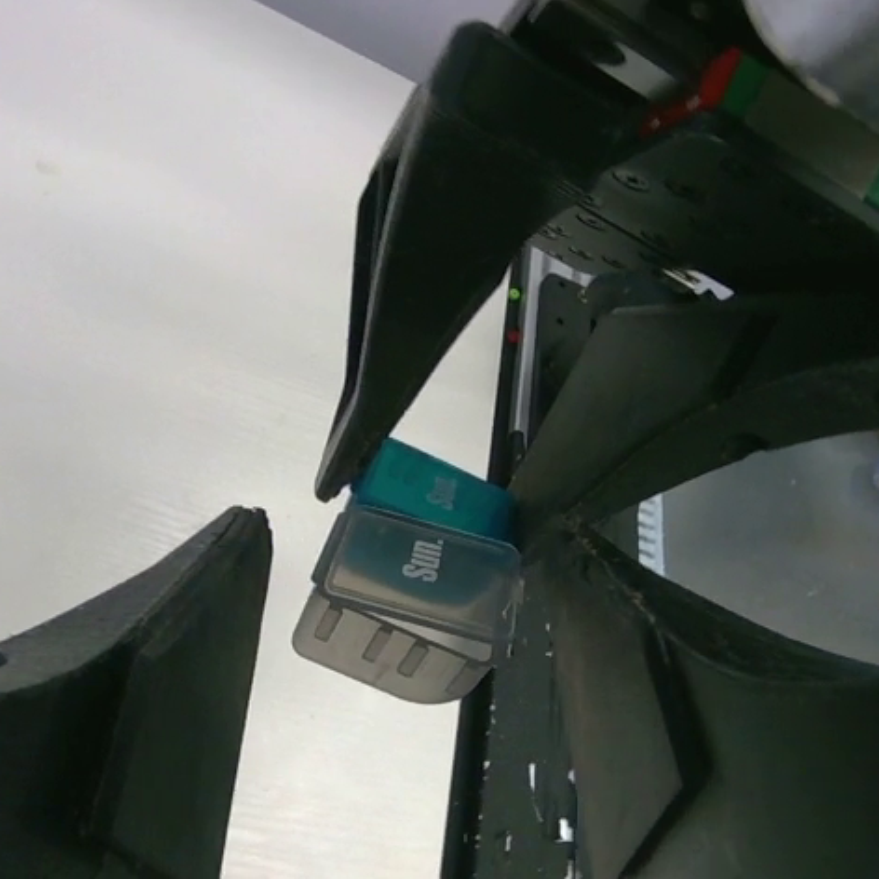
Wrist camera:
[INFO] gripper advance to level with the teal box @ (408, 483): 18 millimetres
